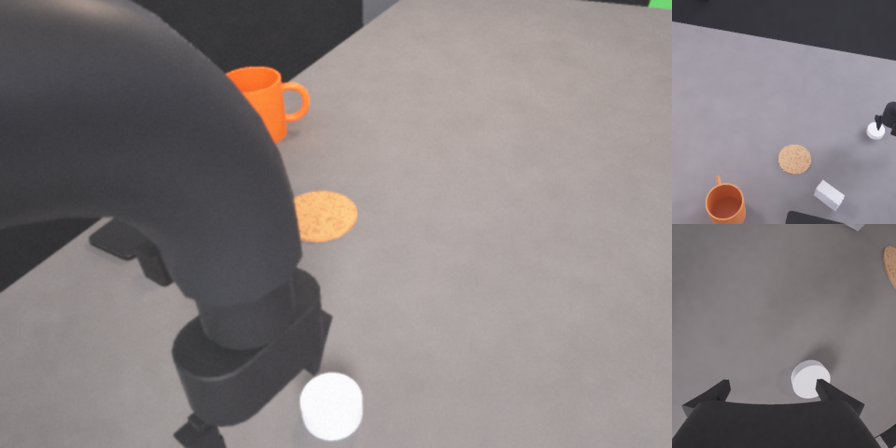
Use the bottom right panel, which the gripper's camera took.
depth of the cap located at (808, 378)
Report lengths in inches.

Approx. 5.6 in

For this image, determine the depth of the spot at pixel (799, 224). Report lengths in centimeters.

Approx. 12.2 cm

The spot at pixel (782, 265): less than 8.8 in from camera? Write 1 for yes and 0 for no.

1

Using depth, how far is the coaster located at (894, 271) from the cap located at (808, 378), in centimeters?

Approx. 22.9 cm

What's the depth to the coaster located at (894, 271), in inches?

Approx. 5.4 in

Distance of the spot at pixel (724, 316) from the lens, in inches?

Approx. 5.5 in

